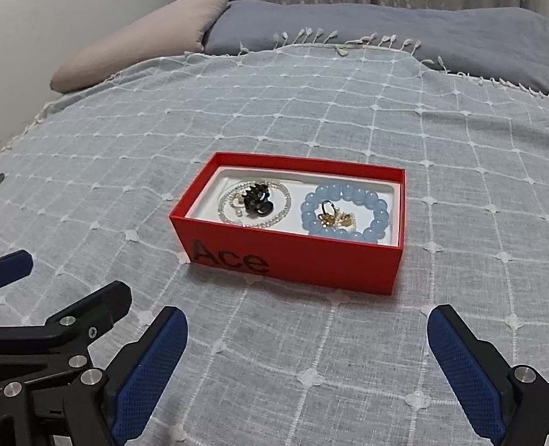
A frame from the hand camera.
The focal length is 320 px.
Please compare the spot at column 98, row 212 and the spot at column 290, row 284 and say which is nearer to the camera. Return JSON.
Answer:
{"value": "spot at column 290, row 284"}
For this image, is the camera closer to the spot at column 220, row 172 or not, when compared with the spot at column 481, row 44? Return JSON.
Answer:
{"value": true}
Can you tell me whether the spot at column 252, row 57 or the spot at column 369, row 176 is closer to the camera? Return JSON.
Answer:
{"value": "spot at column 369, row 176"}
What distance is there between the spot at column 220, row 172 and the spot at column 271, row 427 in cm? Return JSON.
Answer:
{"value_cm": 22.6}
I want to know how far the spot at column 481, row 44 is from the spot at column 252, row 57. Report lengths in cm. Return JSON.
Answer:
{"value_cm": 65.4}
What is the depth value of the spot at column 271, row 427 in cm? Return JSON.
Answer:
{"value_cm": 17.4}
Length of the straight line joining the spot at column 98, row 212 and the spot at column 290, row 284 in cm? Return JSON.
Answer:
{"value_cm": 26.4}
